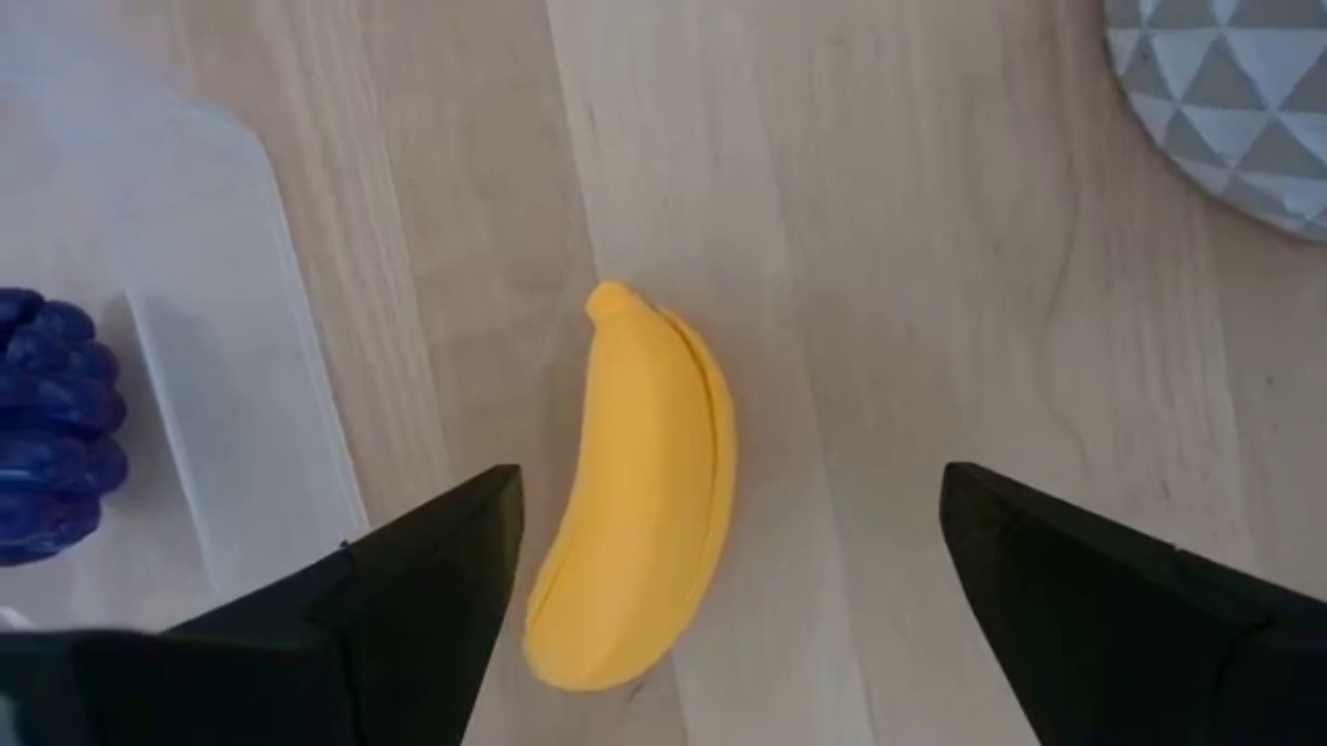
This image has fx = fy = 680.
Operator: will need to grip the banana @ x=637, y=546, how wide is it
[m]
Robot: It's about 0.034 m across.
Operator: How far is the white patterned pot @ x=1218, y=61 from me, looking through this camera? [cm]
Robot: Roughly 12.2 cm from the viewpoint.
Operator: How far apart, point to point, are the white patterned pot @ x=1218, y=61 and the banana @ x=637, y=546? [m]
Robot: Roughly 0.143 m in a straight line.
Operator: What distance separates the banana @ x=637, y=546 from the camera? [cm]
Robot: I'd say 14.1 cm.
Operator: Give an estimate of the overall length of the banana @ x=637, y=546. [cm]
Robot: Looks like 8.5 cm.
